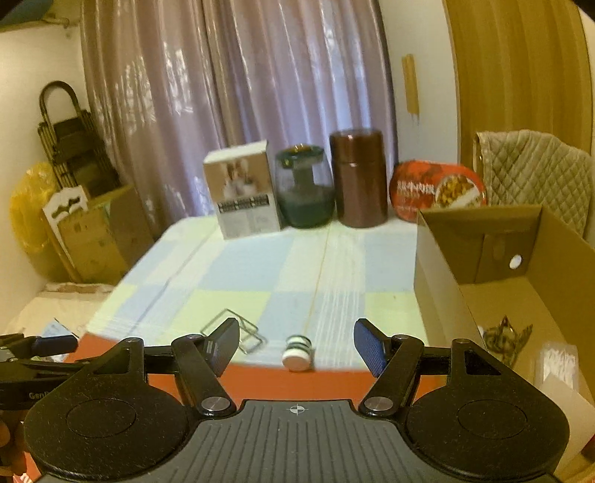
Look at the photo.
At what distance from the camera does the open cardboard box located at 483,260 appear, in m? From the viewpoint of this photo, the open cardboard box located at 483,260 is 0.336 m away.
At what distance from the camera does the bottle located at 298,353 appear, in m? From the viewpoint of this photo, the bottle located at 298,353 is 0.297 m away.
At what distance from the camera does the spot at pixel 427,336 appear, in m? From the viewpoint of this photo, the spot at pixel 427,336 is 0.307 m away.
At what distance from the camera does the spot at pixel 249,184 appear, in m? From the viewpoint of this photo, the spot at pixel 249,184 is 0.543 m away.
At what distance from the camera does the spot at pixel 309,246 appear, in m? From the viewpoint of this photo, the spot at pixel 309,246 is 0.534 m away.
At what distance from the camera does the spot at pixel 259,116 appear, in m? From the viewpoint of this photo, the spot at pixel 259,116 is 1.295 m away.
